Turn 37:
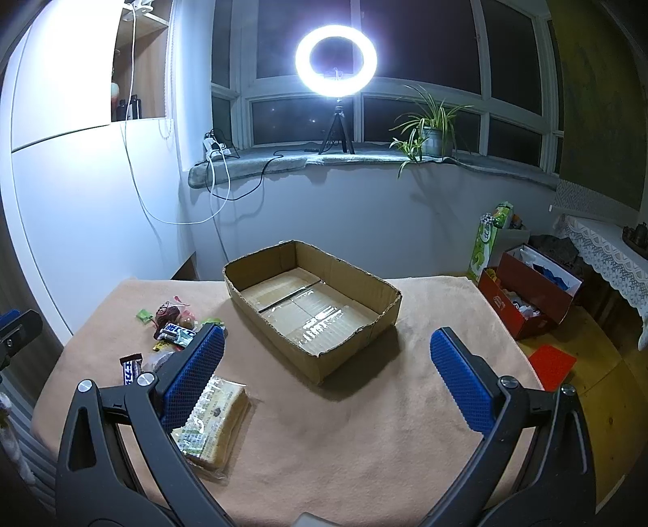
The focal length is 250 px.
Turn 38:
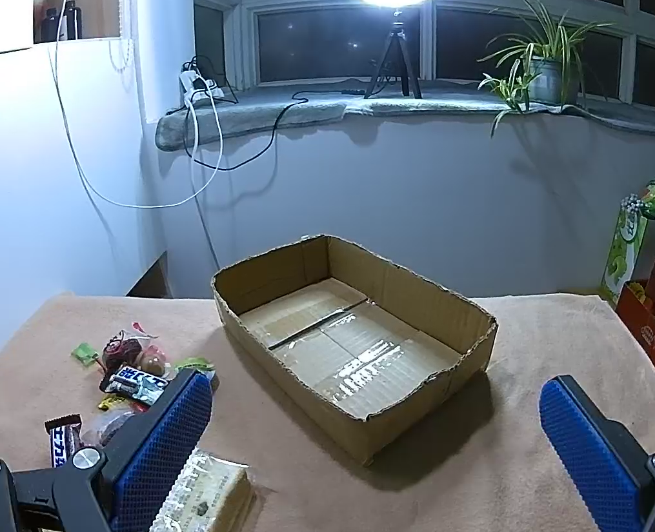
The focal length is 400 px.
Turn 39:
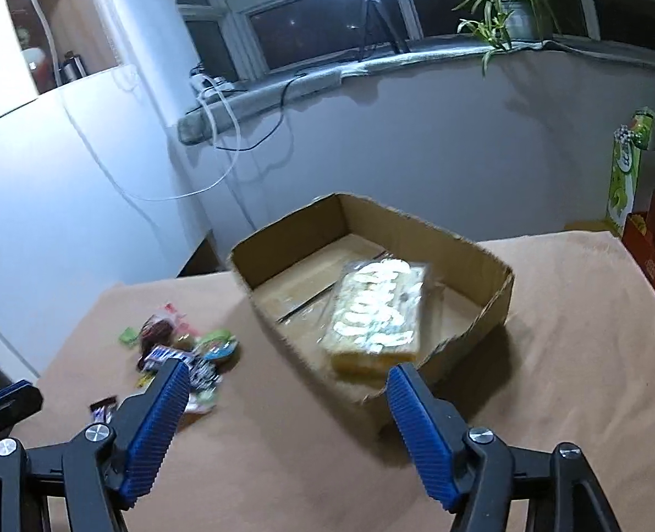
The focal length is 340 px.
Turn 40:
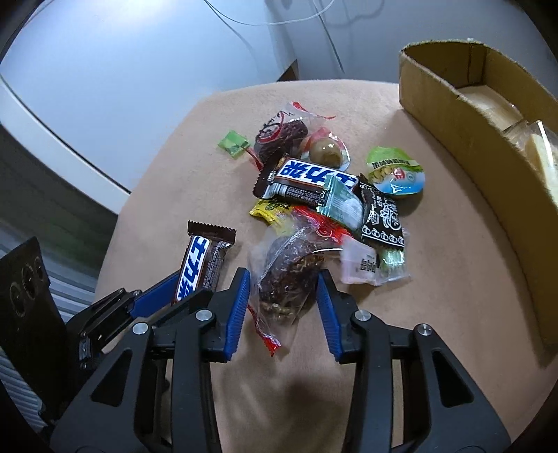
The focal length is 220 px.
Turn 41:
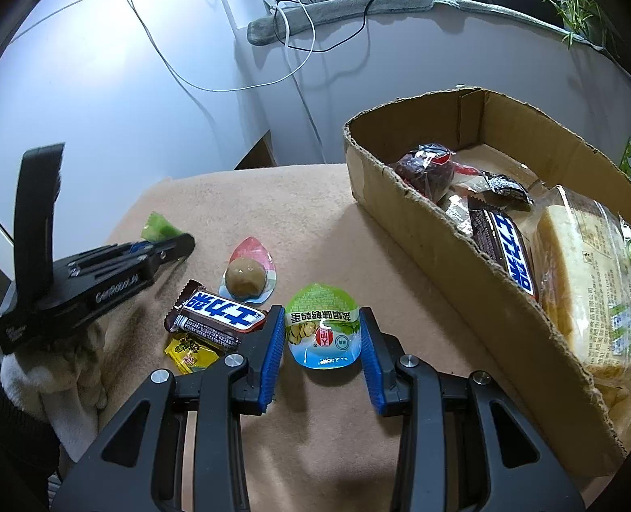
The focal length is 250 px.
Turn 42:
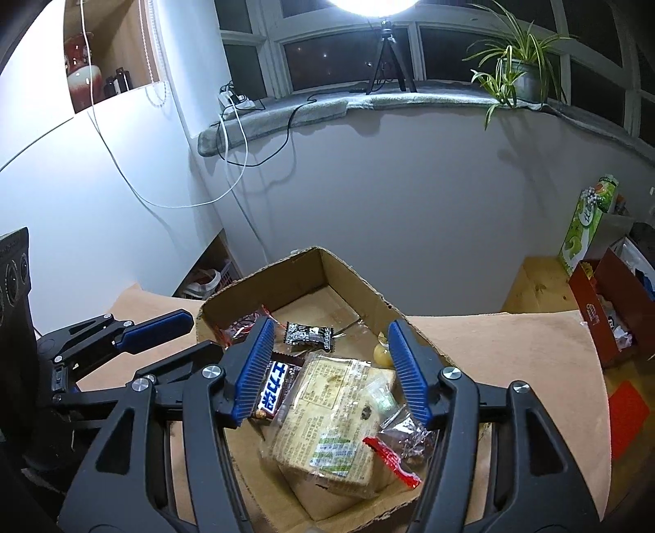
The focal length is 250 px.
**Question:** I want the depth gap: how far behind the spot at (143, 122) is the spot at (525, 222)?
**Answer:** 109 millimetres.

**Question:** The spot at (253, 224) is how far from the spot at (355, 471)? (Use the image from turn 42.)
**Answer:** 707 millimetres.

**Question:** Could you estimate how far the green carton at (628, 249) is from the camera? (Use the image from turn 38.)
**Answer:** 720 millimetres.

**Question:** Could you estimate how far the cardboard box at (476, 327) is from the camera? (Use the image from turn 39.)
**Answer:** 222 millimetres.

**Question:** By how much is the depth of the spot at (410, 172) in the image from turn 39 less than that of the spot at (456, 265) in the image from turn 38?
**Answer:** 138 millimetres.

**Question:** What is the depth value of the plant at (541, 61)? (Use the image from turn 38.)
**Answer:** 607 millimetres.

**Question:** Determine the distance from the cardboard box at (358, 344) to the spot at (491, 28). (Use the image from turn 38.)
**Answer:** 1407 millimetres.

